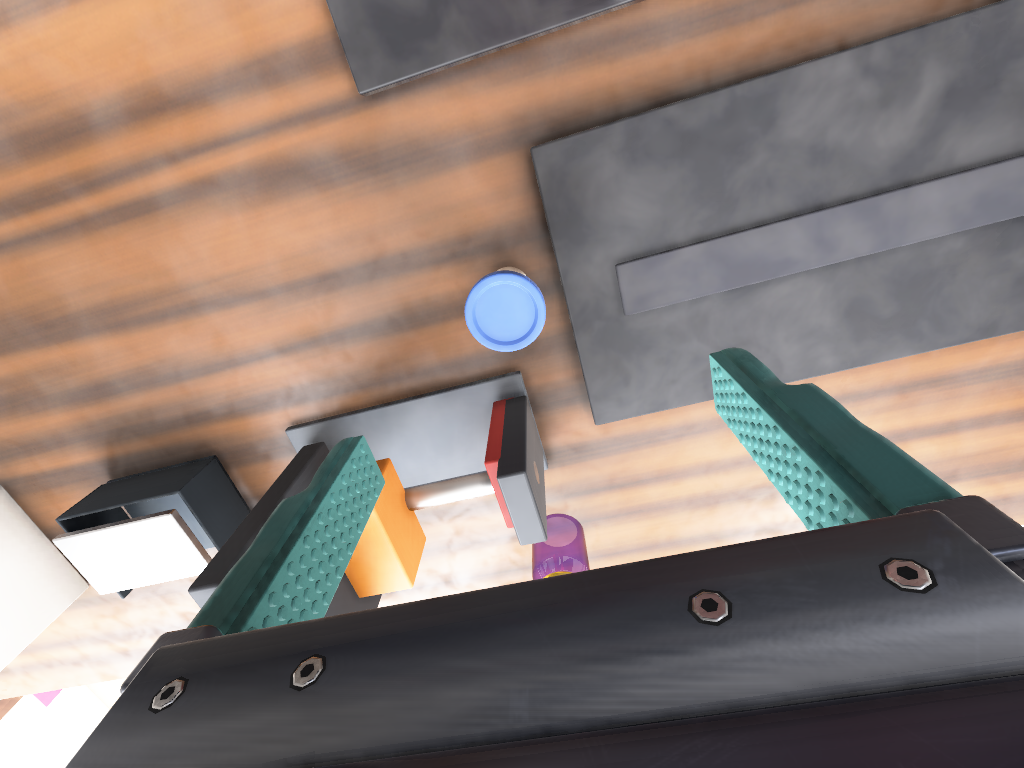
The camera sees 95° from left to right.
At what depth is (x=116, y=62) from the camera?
31.6 centimetres

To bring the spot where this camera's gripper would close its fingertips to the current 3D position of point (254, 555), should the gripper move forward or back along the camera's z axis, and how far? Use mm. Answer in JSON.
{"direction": "back", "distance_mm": 43}

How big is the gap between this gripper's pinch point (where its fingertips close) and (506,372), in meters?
0.251

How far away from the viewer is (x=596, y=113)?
12.59 inches

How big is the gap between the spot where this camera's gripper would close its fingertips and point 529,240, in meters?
0.237

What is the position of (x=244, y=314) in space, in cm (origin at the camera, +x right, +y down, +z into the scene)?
(-21.9, -5.7, 38.7)

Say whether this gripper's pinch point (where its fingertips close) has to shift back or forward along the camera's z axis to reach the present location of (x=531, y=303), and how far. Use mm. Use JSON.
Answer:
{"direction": "forward", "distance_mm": 149}

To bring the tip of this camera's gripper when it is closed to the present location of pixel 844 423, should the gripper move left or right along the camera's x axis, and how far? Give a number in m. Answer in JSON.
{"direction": "right", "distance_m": 0.059}

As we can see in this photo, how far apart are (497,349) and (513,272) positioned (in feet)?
0.168

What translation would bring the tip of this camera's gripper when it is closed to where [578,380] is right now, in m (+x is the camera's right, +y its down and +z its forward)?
(0.049, -0.015, 0.251)

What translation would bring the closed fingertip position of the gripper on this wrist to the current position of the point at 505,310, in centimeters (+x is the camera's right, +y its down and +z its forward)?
(-1.2, -6.0, 15.1)

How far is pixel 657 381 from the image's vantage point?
0.381m

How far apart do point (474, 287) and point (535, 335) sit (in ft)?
0.163

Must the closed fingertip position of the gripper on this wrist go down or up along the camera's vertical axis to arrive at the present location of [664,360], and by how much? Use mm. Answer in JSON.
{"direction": "up", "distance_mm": 31}

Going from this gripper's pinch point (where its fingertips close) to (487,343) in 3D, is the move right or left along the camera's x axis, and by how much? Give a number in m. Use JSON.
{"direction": "left", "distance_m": 0.024}

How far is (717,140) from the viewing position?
30.8 cm

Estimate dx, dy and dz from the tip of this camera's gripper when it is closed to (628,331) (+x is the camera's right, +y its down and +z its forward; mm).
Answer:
(83, -53, 212)

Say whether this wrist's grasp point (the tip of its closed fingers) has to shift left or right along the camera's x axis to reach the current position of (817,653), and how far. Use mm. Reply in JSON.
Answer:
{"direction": "right", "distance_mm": 22}

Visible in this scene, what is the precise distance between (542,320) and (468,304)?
48 mm

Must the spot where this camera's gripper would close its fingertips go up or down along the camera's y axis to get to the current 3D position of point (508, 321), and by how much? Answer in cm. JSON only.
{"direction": "up", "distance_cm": 5.3}
